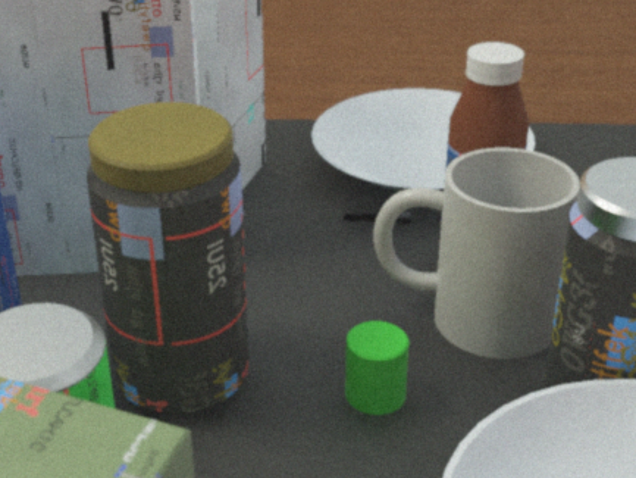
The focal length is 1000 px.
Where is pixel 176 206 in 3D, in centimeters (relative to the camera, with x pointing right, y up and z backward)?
(-6.4, 1.5, -44.7)

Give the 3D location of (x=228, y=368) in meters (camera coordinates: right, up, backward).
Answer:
(-0.046, -0.066, -0.514)

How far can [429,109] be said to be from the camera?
793 millimetres

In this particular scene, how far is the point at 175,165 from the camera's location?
440 mm

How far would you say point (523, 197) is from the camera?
57.8 cm

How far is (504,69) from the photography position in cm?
55.9

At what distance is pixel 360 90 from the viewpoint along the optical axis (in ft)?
9.615

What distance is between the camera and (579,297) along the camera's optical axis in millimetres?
480

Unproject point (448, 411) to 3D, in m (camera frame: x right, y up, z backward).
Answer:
(0.066, -0.088, -0.527)

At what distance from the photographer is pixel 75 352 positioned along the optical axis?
352 millimetres

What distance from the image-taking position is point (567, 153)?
29.93 inches

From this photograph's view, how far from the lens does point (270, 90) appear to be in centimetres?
293.6
